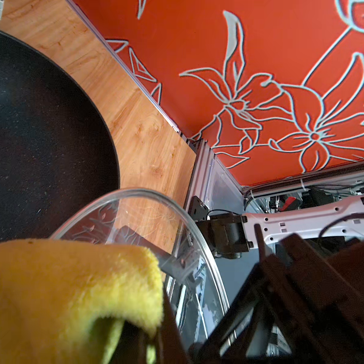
Query: distance from camera to pixel [148, 34], in inches?
Result: 19.8
Query: which is deeper pixel [236, 145] or pixel [19, 153]
Result: pixel [236, 145]
Query: Which is farther from the spot the photo was taken from, pixel [272, 221] or pixel [186, 347]?
Result: pixel [272, 221]
Query: How far does pixel [188, 55] lie from the point of view of this shot, in inches?
Result: 20.7
Query: Pixel [188, 55] is how far from pixel [138, 101], in inches?
Result: 6.7
Query: From where this photo was taken, how far away is pixel [138, 101], in inches?
Result: 19.9
Query: How far is pixel [236, 145] from pixel [19, 153], in inches?
Result: 24.1
